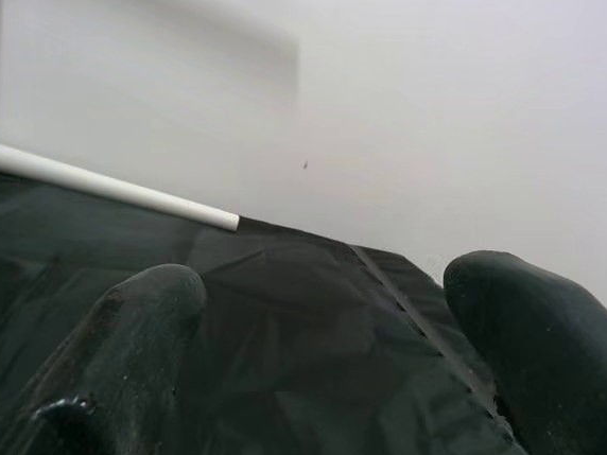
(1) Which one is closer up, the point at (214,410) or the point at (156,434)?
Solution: That would be the point at (156,434).
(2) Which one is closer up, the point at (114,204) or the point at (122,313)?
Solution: That would be the point at (122,313).
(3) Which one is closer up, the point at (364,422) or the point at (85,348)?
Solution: That would be the point at (85,348).
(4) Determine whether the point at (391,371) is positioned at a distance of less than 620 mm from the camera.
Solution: yes
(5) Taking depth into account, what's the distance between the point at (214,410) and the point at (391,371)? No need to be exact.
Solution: Looks like 167 mm.
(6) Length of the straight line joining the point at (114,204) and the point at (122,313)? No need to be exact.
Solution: 530 mm
